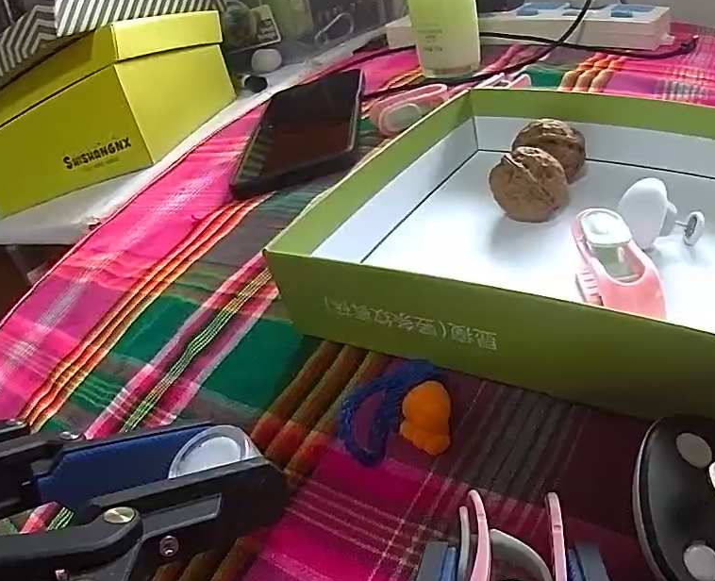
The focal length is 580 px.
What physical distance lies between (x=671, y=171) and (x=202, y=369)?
21.3 cm

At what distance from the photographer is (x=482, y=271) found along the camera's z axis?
8.11 inches

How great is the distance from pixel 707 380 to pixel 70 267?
36.5cm

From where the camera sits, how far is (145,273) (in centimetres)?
30.0

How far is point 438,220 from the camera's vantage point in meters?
0.24

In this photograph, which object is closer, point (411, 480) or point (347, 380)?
point (411, 480)

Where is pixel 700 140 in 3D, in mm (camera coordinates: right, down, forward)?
(139, -72, 212)

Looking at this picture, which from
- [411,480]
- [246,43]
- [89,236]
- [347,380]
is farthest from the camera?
[246,43]

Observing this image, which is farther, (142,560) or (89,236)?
(89,236)

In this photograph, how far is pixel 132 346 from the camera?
0.816 ft

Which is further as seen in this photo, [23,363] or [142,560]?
[23,363]

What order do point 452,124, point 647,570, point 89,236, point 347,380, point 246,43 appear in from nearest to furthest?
1. point 647,570
2. point 347,380
3. point 452,124
4. point 89,236
5. point 246,43

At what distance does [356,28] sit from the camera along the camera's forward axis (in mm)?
660

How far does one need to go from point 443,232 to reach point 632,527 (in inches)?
5.72

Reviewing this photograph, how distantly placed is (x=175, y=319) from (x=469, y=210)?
13.5 centimetres

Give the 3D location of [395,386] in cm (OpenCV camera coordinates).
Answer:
(1.0, 2.6, 15.9)

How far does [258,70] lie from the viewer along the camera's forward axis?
0.63 meters

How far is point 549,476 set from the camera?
0.440 ft

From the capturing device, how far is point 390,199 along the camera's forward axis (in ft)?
0.78

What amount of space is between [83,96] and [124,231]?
173 mm

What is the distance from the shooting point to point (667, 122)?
0.716ft

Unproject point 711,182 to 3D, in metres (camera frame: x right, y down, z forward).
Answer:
(0.148, -0.054, 0.216)

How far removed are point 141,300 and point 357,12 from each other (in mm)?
517
